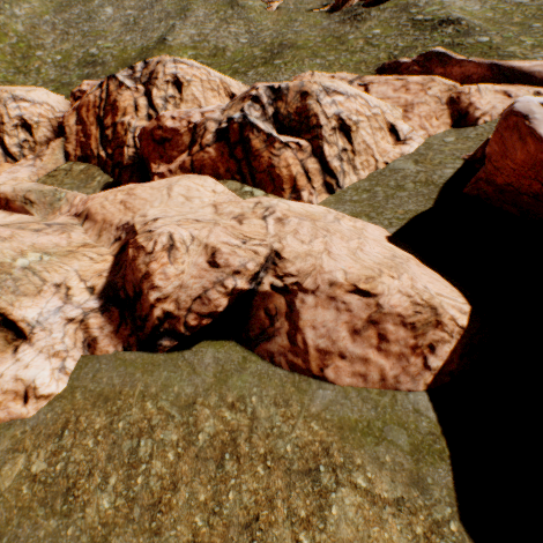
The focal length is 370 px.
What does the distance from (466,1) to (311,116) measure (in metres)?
45.4

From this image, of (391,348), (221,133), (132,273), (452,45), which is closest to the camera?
(391,348)

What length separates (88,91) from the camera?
35946 millimetres

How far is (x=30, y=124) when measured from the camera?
35.1 metres

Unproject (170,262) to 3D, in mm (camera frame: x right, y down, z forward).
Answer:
(-4199, -385, 15332)

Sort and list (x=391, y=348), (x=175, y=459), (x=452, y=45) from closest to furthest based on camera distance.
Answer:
(x=175, y=459) < (x=391, y=348) < (x=452, y=45)

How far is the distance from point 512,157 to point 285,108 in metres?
13.8

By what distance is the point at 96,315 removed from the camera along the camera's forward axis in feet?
53.0

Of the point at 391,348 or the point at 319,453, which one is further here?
the point at 391,348

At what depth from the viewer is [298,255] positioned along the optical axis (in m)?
14.9

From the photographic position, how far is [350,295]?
13.9 m

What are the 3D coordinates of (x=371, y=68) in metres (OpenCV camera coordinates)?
(11.36, -23.09, 40.87)

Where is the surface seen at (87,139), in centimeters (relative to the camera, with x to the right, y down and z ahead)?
(-1658, -1193, 3259)

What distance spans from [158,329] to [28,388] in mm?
5313

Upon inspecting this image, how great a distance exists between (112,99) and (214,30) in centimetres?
3787

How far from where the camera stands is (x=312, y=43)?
49610 mm

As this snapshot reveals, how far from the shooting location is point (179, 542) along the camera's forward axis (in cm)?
1059

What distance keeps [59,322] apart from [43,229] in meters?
8.34

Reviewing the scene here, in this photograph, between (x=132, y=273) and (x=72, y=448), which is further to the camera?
(x=132, y=273)

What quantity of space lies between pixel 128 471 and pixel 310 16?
6956cm

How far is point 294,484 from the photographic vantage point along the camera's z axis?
11236 mm

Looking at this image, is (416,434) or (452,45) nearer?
(416,434)

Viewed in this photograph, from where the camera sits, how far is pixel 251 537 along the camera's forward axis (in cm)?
1042
